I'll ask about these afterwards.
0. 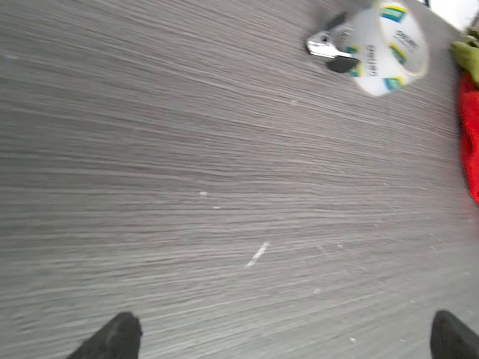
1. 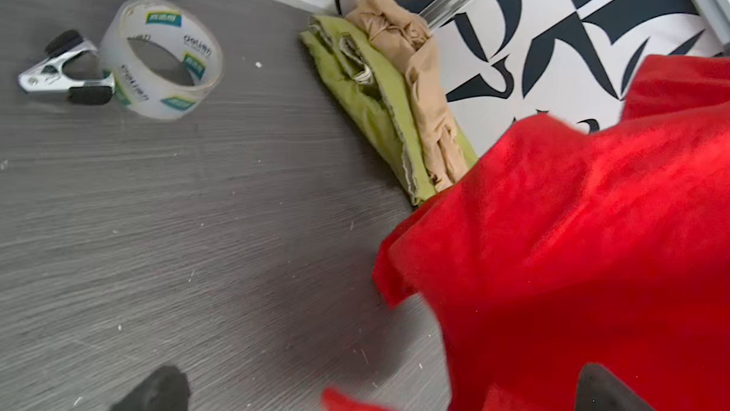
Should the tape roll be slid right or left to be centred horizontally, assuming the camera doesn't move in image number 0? left
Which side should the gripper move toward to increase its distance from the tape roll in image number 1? right
